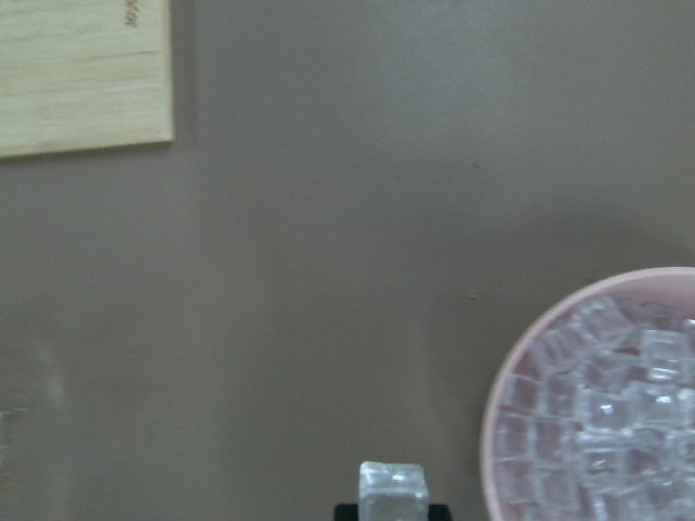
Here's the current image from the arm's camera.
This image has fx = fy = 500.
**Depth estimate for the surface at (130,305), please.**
38.4 centimetres

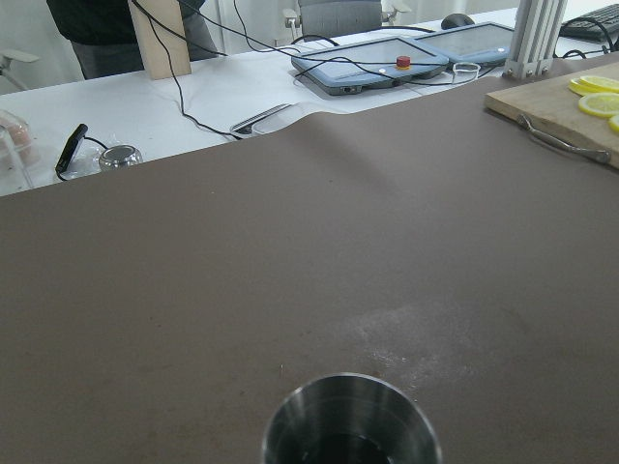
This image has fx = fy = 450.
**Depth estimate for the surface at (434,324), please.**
30.4 centimetres

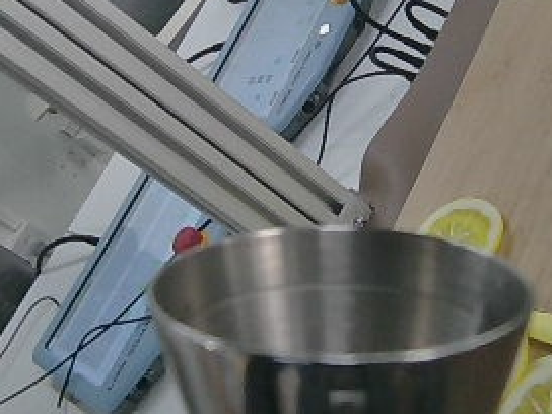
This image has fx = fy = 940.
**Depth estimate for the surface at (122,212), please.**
108.3 centimetres

